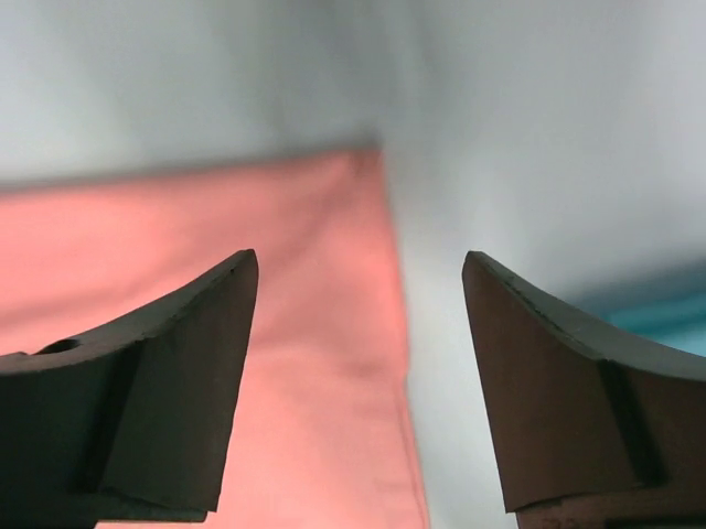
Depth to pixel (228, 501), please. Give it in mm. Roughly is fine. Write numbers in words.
Two hundred ninety millimetres.
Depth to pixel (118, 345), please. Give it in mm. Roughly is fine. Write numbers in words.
Seventy-one millimetres.
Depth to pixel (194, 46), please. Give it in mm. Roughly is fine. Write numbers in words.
One hundred seventy-three millimetres.
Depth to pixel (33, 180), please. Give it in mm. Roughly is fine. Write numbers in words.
Two hundred seven millimetres.
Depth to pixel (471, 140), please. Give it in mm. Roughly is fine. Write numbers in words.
One hundred seventy-five millimetres.
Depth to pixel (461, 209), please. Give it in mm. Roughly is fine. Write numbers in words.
One hundred eighty-eight millimetres.
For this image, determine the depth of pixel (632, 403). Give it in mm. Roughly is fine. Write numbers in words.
Sixty-one millimetres.
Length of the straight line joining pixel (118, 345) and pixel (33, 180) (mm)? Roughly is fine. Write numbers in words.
One hundred eighty-eight millimetres.
